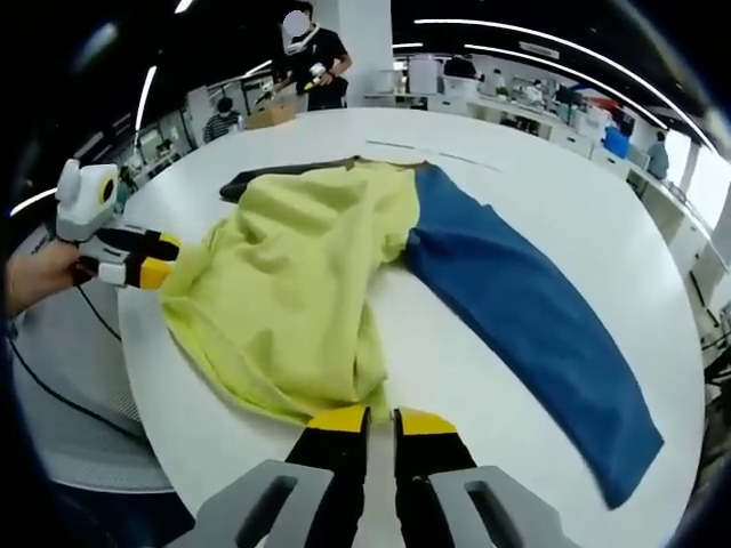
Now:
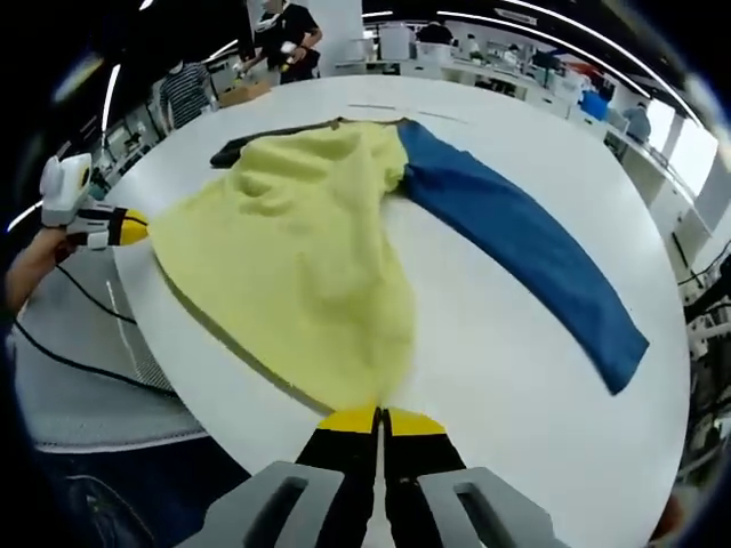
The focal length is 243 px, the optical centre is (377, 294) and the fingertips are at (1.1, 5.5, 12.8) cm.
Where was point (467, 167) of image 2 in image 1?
[487, 229]
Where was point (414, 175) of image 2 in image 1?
[420, 242]
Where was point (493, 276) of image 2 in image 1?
[494, 374]
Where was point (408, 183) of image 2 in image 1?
[411, 253]
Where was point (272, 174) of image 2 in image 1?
[272, 219]
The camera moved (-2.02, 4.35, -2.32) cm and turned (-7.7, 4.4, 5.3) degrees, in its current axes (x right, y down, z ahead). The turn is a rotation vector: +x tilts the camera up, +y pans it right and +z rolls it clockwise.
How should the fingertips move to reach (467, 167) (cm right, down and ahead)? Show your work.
In image 1: (487, 229)
Lens distortion: too large to triangulate
Estimated depth: about 24.2 cm
Right of the camera: about 10.6 cm
Down from the camera: about -15.0 cm
Offset = (right, down, depth) - fingertips = (10.6, -15.0, 24.2) - (1.1, 5.5, 12.8) = (9.5, -20.5, 11.4) cm
Between the fingers? no
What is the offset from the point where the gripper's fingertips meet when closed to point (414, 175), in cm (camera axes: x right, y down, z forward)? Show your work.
In image 1: (420, 242)
Lens distortion: too large to triangulate
Estimated depth: about 21.7 cm
Right of the camera: about 3.7 cm
Down from the camera: about -11.8 cm
Offset = (right, down, depth) - fingertips = (3.7, -11.8, 21.7) - (1.1, 5.5, 12.8) = (2.6, -17.3, 8.9) cm
Between the fingers? no
